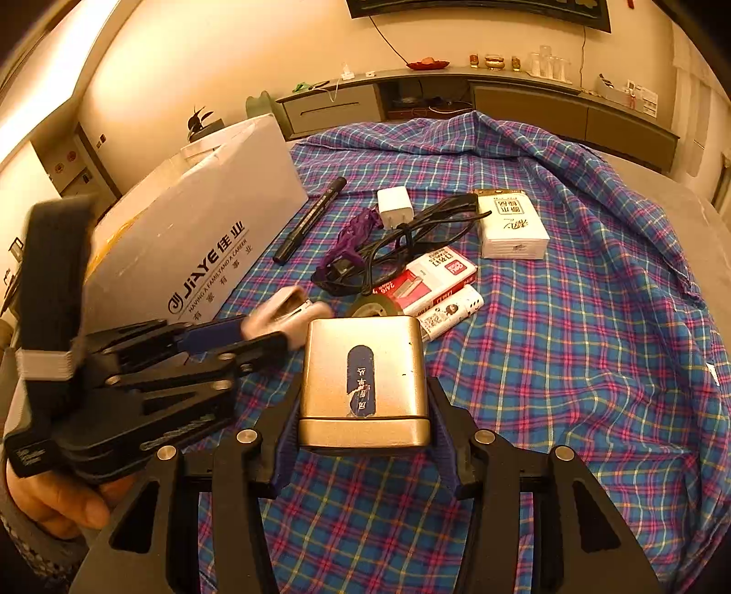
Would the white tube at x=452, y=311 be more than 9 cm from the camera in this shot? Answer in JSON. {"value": true}
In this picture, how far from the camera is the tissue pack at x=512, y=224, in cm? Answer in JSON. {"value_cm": 18.9}
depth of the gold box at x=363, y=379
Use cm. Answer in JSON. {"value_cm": 9.6}
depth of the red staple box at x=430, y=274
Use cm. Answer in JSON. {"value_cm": 19.1}
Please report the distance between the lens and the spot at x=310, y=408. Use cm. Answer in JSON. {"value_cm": 9.3}
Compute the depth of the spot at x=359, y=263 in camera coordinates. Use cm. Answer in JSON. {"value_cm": 18.2}
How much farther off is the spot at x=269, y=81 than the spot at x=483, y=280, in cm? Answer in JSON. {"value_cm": 123.9}
